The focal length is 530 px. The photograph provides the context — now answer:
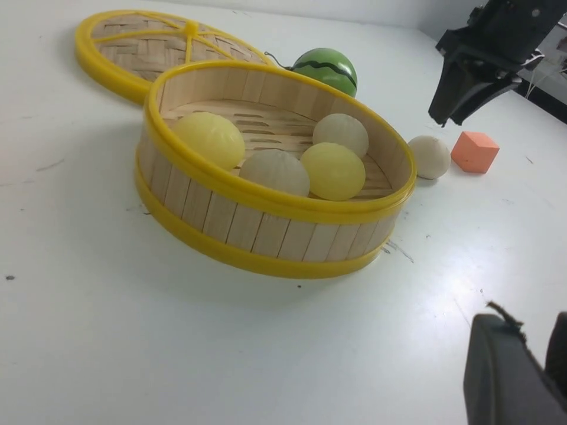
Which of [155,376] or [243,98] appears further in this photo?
[243,98]

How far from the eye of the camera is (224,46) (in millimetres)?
610

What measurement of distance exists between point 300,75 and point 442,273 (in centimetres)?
23.2

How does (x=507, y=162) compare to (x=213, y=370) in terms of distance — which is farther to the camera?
(x=507, y=162)

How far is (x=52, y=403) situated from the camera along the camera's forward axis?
26.5cm

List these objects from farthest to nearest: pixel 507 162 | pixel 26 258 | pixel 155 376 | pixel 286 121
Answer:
pixel 507 162
pixel 286 121
pixel 26 258
pixel 155 376

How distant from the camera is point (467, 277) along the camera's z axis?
0.44 meters

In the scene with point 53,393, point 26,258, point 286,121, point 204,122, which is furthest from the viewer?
point 286,121

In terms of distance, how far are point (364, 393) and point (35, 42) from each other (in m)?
0.48

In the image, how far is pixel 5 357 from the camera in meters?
0.28

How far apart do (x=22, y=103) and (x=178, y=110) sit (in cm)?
12.9

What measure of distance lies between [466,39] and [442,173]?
0.15 m

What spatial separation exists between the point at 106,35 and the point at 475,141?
41.1 cm

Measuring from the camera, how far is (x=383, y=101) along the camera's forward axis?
725 millimetres

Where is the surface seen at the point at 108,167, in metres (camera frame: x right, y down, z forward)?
(-0.136, -0.035, 0.429)

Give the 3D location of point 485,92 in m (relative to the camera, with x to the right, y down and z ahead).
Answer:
(0.196, -0.116, 0.508)

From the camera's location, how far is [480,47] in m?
0.45

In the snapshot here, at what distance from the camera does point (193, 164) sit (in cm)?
35.0

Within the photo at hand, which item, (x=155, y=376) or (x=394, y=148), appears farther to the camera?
(x=394, y=148)

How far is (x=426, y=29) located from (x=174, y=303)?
1.00 metres

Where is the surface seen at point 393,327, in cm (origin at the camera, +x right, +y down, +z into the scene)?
(7.7, 8.1, 36.9)

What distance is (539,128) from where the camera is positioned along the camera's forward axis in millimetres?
829

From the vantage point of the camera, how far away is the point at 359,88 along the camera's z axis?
73.7cm
